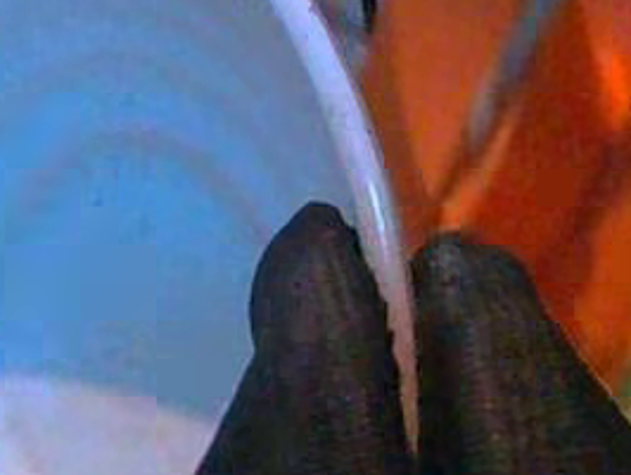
<question>Camera-to-spot at [247, 416] range?</question>
<answer>3 inches</answer>
<question>How much further from the camera does the spot at [110, 426] appear to be than the spot at [504, 305]?</question>
<answer>3 inches</answer>
<question>I'd like the distance from the camera to the spot at [136, 136].</question>
<answer>6 inches</answer>
